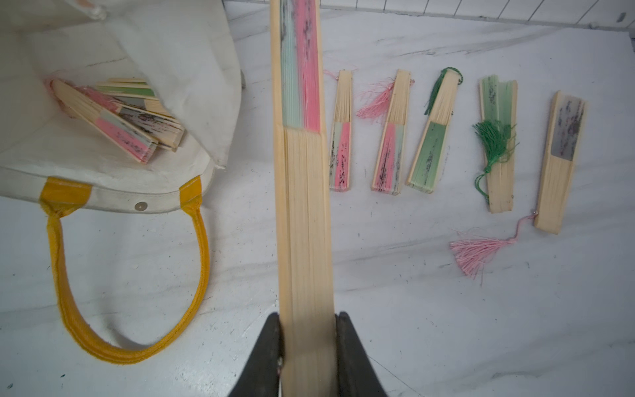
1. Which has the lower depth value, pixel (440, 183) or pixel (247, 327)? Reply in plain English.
Pixel (247, 327).
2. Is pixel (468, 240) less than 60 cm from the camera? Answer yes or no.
Yes
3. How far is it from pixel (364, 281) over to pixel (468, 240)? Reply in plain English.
Just about 14.2 cm.
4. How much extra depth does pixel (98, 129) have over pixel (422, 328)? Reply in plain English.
I'd say 7.7 cm.
